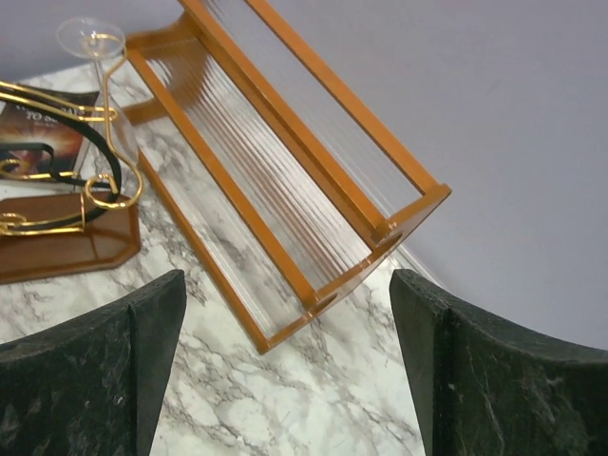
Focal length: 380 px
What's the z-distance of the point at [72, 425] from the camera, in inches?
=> about 2.9 inches
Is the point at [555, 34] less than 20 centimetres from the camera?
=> no
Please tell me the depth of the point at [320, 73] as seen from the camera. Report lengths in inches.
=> about 17.3 inches
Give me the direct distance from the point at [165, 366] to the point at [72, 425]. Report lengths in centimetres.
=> about 5.2 centimetres
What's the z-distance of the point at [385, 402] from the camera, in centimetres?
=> about 55.9 centimetres
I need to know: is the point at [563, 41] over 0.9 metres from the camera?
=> no
